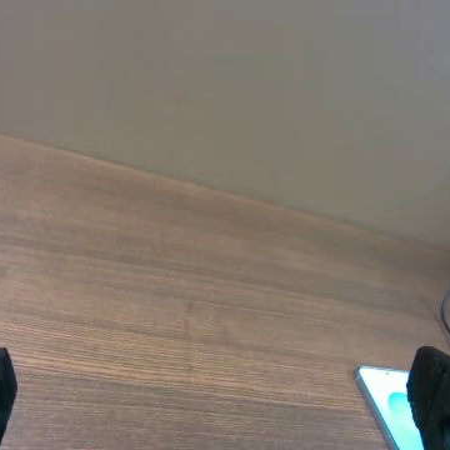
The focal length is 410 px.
Prompt: Do the fingers need to come up or go down in the wrist cam's view to aim at the phone?
Response: down

Prompt: How far away along the pointing direction is the phone from the gripper fingertips in centimetres? Number only.
Response: 20.0

Prompt: Need the left-right offset of the phone wrt the fingertips. In centimetres, please. Number only. Positive means left.
Response: -15.5

